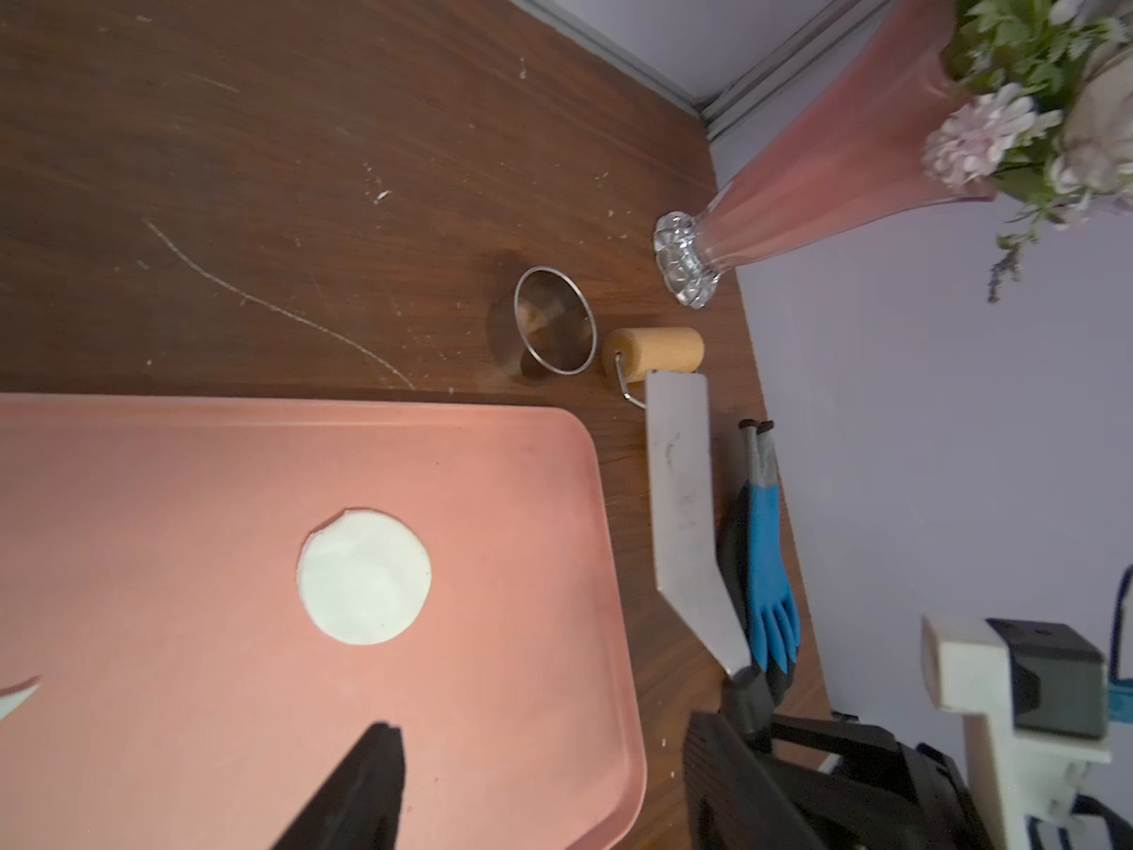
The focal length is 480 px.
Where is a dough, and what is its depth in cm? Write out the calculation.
Position in the image: (362, 562)
Endpoints: (328, 524), (401, 632)
Size in the image = sqrt((401 - 328)**2 + (632 - 524)**2) = 130 px
Actual size ~ 6.6 cm
Distance from the camera = focal length * actual size / size in the image = 480 * 6.6 / 130 = 24.4 cm
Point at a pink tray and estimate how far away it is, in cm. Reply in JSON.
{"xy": [74, 538], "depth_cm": 18.5}
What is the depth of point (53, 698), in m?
0.174
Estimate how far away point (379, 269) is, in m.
0.287
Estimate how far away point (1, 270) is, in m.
0.187
